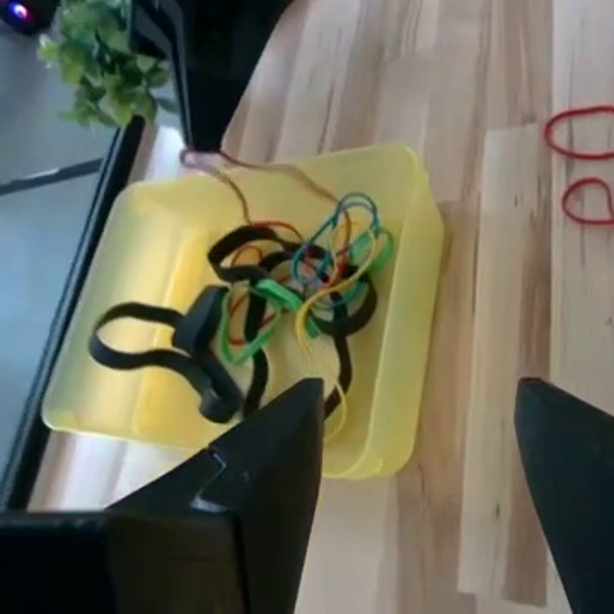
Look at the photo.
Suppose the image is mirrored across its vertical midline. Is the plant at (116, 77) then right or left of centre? right
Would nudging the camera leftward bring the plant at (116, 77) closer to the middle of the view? yes
